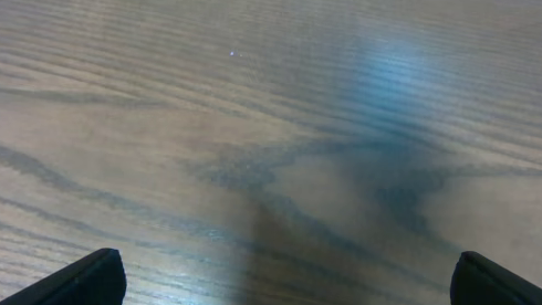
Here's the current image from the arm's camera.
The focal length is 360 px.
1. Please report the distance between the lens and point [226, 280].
Somewhere near 7.9 in.
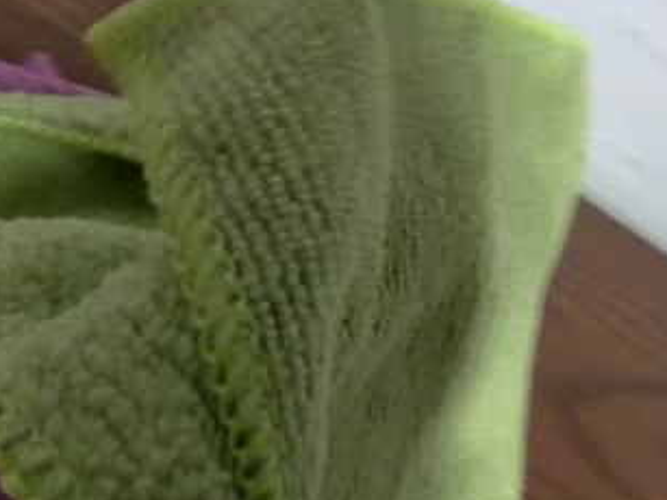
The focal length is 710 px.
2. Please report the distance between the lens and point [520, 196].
Somewhere near 6.1 in.
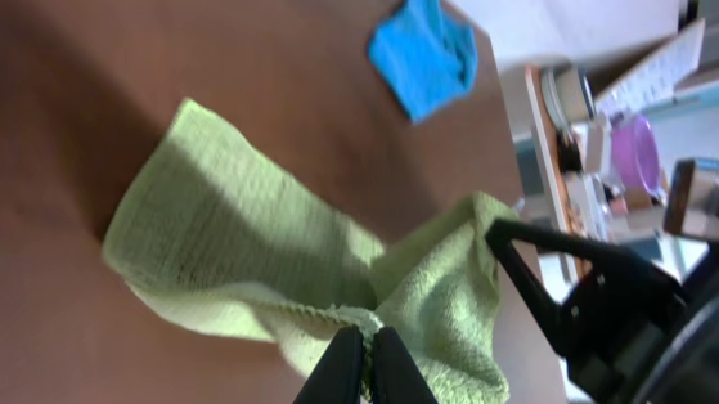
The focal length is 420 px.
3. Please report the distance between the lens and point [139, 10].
Somewhere near 10.1 in.
